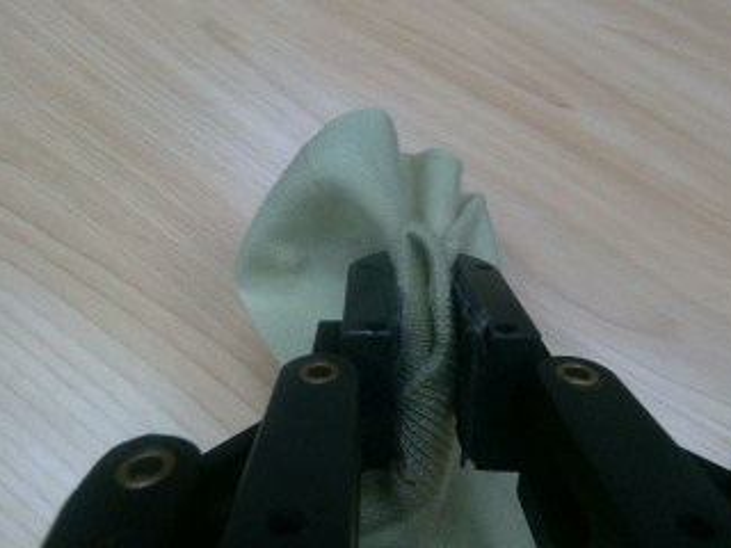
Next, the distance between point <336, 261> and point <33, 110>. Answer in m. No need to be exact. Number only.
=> 0.15
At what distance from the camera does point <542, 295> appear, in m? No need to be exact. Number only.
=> 0.17
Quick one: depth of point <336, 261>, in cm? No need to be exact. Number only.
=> 12
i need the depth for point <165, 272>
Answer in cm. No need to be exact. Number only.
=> 17
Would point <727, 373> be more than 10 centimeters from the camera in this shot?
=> Yes.
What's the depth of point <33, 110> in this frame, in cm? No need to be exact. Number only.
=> 19
